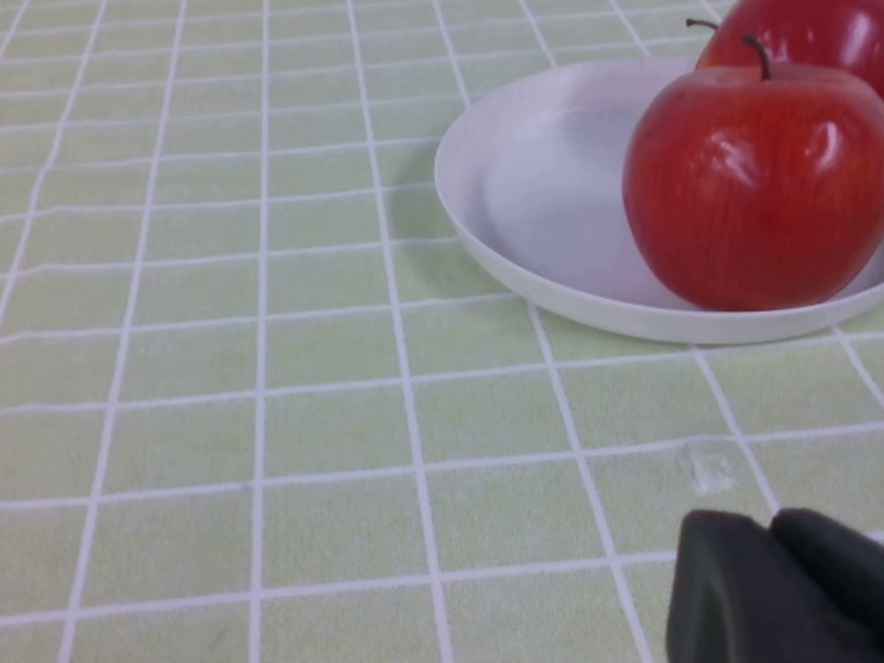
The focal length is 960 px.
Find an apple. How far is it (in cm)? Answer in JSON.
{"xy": [763, 170], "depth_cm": 28.3}
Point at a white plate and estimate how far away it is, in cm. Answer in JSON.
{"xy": [528, 165], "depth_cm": 40.9}
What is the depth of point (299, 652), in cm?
24.5
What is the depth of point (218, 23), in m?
0.549
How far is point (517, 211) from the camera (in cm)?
38.5
